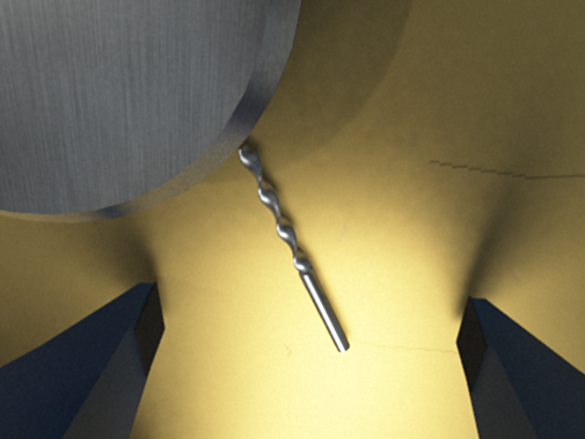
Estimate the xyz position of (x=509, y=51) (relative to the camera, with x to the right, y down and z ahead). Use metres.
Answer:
(0.043, -0.034, 0.100)

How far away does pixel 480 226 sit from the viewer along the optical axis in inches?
4.77

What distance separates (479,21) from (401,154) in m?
0.031

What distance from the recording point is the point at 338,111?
0.108 meters

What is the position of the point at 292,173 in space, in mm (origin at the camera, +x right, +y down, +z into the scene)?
(0, -11, 116)

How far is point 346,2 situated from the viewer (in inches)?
3.83

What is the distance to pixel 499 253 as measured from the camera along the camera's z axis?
125 mm

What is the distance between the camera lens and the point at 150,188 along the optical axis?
3.16 inches

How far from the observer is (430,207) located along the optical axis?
11.9 centimetres

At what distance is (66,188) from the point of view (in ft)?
0.266

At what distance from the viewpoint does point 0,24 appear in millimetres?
69

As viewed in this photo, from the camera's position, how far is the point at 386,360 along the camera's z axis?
0.146 metres

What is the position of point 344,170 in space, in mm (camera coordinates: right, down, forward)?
(12, -11, 115)
